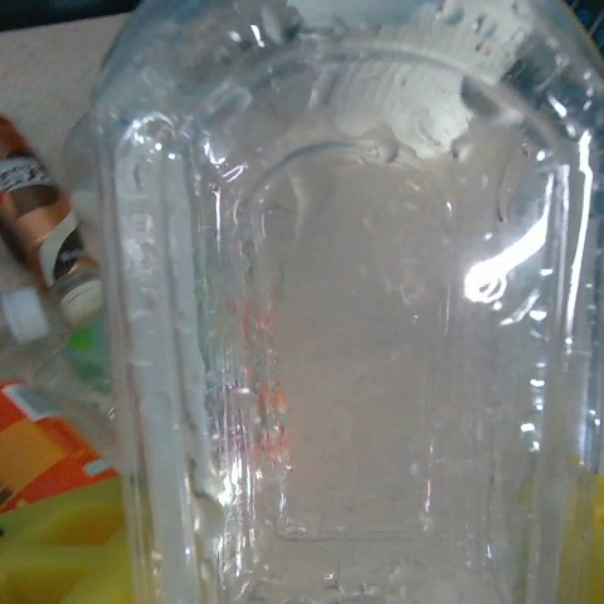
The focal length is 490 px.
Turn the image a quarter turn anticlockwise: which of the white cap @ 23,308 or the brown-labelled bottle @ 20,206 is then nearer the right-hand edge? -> the white cap
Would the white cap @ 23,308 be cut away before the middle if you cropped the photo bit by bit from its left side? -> yes
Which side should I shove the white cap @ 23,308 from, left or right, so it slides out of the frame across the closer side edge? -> right
